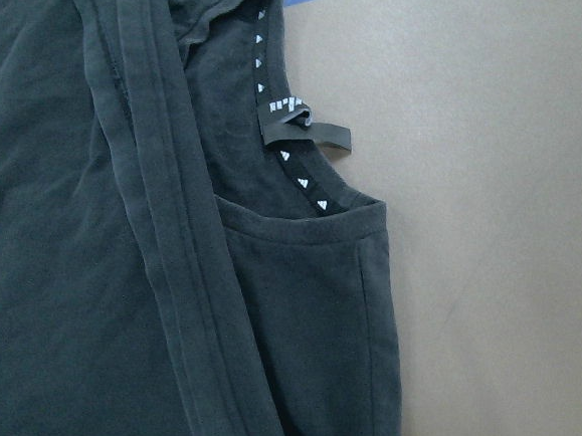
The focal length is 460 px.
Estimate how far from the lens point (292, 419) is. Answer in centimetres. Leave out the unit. 22.2
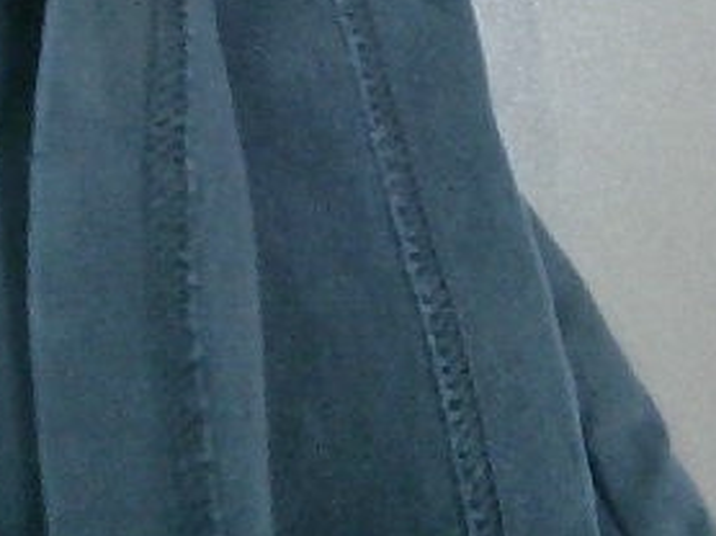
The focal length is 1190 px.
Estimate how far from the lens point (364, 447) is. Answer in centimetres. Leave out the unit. 17.1
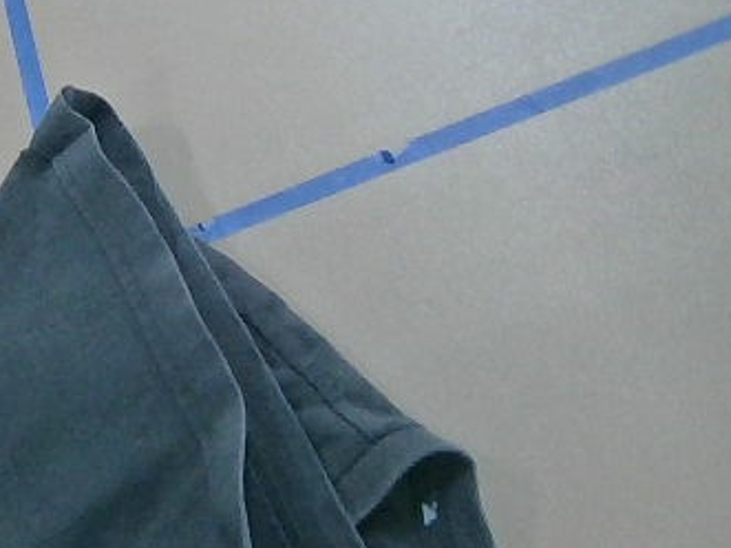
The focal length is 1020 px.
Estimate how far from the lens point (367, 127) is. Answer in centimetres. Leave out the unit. 39.5
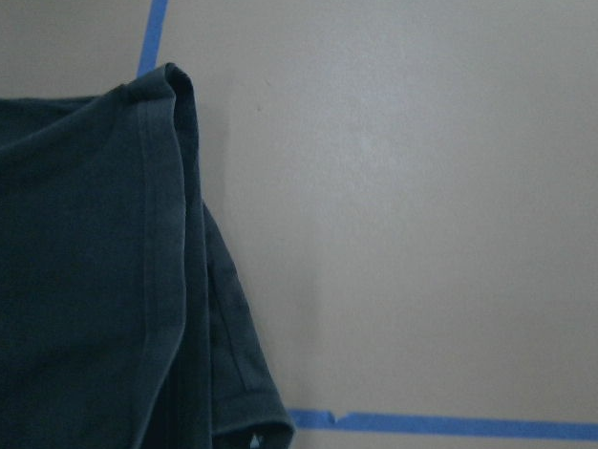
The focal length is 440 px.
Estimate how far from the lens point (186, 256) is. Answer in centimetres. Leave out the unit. 24.3
